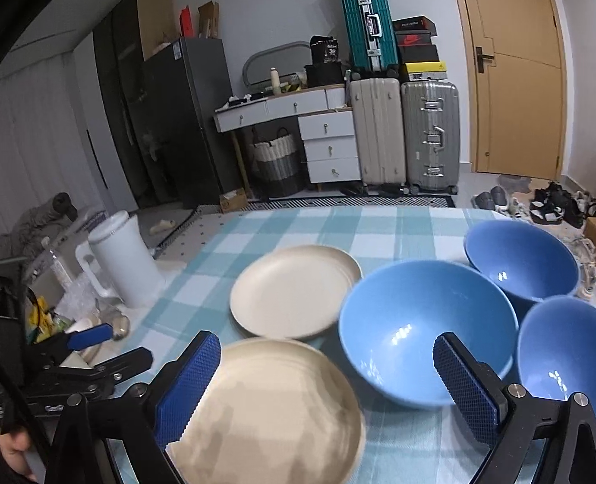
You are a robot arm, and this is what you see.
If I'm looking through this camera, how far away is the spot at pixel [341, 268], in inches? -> approx. 18.1in
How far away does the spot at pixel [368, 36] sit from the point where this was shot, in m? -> approx. 1.327m
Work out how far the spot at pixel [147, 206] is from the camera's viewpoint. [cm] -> approx. 293.1cm
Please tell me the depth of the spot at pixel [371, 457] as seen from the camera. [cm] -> approx. 20.1cm
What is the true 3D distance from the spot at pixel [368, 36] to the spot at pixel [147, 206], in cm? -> approx. 296.8cm
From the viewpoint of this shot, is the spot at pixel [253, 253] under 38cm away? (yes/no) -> no
